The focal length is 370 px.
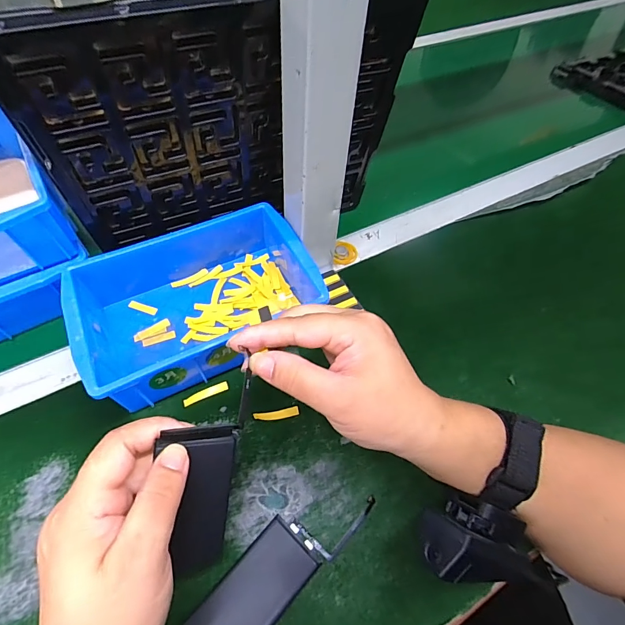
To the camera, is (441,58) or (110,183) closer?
(110,183)

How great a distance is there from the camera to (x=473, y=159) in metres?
0.907

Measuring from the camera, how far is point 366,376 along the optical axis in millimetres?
195

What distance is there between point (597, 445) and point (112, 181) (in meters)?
0.397

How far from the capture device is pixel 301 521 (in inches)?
10.83

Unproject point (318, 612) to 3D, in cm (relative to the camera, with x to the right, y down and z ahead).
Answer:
(0.4, 19.7, 24.6)

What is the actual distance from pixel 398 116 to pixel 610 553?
1045 millimetres

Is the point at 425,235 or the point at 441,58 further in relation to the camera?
the point at 441,58

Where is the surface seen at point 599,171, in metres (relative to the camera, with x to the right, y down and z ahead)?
(0.392, -0.193, 0.510)

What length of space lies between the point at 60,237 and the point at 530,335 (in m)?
0.435

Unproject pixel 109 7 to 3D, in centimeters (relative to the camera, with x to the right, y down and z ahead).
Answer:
(-11.1, -16.8, 20.5)

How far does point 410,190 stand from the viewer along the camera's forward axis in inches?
41.35

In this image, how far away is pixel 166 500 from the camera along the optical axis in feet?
0.591

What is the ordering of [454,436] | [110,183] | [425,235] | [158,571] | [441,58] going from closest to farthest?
1. [158,571]
2. [454,436]
3. [110,183]
4. [425,235]
5. [441,58]

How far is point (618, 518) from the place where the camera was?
0.213 metres

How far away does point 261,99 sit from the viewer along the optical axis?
0.972 ft

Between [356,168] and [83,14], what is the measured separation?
272mm

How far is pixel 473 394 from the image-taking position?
33.7 centimetres

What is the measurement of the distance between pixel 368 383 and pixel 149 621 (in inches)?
5.57

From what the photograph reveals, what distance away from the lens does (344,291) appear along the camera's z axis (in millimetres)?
374

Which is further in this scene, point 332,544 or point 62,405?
point 62,405

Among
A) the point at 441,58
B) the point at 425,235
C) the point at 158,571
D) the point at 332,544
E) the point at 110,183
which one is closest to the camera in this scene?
the point at 158,571

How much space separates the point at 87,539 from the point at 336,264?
0.318 metres
